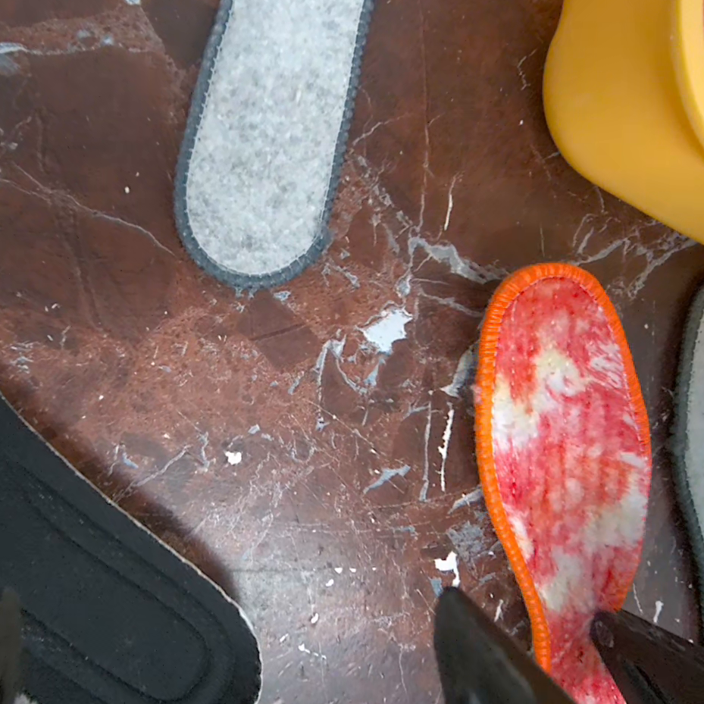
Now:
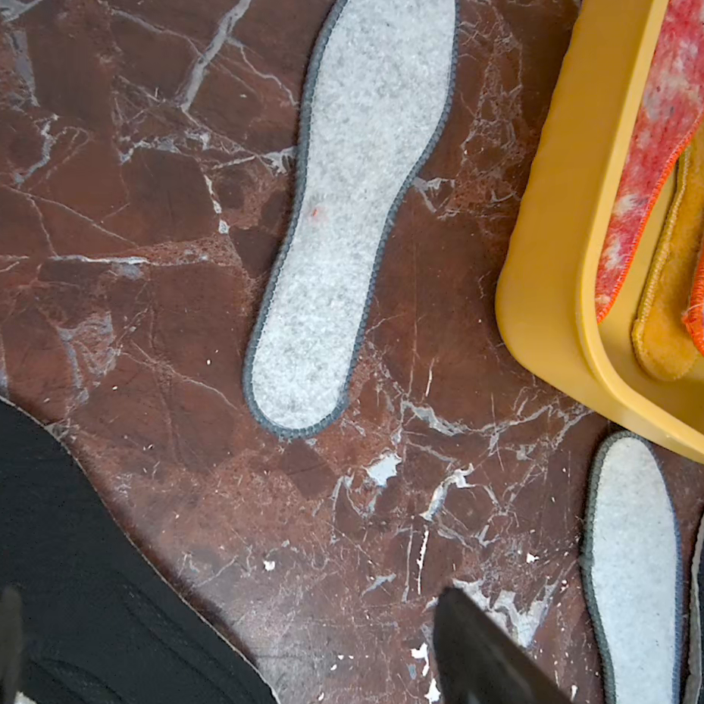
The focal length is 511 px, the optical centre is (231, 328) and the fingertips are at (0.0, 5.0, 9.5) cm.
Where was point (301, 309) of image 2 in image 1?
[253, 105]
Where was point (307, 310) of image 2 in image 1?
[261, 106]
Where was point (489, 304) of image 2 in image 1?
[534, 97]
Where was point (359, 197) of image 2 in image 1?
out of view
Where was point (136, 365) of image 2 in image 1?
[24, 197]
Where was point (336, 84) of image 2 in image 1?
out of view
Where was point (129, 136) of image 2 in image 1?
out of view
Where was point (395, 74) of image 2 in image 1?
out of view
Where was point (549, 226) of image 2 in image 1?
out of view
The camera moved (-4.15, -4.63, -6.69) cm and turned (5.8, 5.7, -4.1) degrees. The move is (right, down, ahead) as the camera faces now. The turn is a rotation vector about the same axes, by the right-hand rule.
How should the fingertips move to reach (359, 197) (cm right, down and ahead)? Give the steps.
Same point in image 1: out of view, so can't triangulate
Estimated depth ~ 26.7 cm
Right of the camera ~ 6.7 cm
Down from the camera ~ -6.4 cm
Offset = (right, down, depth) - fingertips = (6.7, -6.4, 26.7) - (0.0, 5.0, 9.5) = (6.7, -11.4, 17.2) cm
Between the fingers? no
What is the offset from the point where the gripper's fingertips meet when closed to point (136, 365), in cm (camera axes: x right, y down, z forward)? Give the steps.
Same point in image 1: (24, 197)
Lens distortion: small
Without the rotation = (24, 197) rotated by (-5.8, -5.7, 4.1) degrees = (-24, 230)
Parallax in x = -24 - 136 = -160 px
Pixels from centre = -24 - 231 = -255 px
Depth = (focal length * move right - pixels from centre * move ahead) / parallax = (511 * (-4.15) - (-255) * (-6.69)) / (-160) = (-2120.65 - 1705.95) / (-160) = -3826.6 / (-160) = 23.9 cm
Right of the camera = (x - centre x) * depth / focal length = (136 - 231) * 23.9 / 511 = -4.4 cm
Down from the camera = (y - centre y) * depth / focal length = (365 - 328) * 23.9 / 511 = 1.7 cm
Offset = (right, down, depth) - fingertips = (-4.4, 1.7, 23.9) - (0.0, 5.0, 9.5) = (-4.4, -3.3, 14.4) cm
Between the fingers? no
